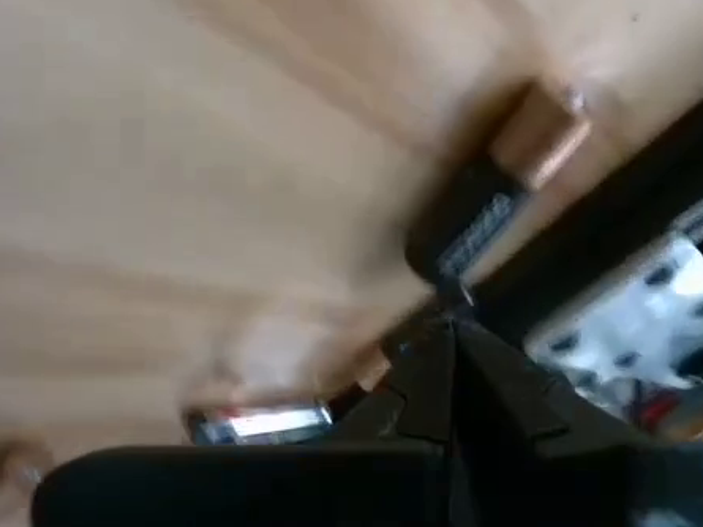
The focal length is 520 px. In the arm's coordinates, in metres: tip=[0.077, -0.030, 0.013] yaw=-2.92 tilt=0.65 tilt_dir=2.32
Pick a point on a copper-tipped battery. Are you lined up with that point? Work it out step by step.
Copper-tipped battery: at (501, 185)
Where the gripper would land if lowered vertically: (403, 224)
Gap right in the image ≈ 0.021 m
Gap up in the image ≈ 0.016 m
Image right, in the arm's axes = (cos(yaw), sin(yaw)) = (cos(-2.92), sin(-2.92)) = (-0.976, -0.220)
Image up, in the arm's axes = (-sin(yaw), cos(yaw)) = (0.220, -0.976)
Move = gap right * image right + gap up * image up = 0.021 * (-0.976, -0.220) + 0.016 * (0.220, -0.976) = (-0.017, -0.020) m
Goal = tip + move = (0.077, -0.030) + (-0.017, -0.020) = (0.060, -0.050) m
Distance to move = sqrt((-0.017)^2 + (-0.020)^2) = 0.026 m
Lined up (within 0.02 m)? 0.026 >= 0.02, so no
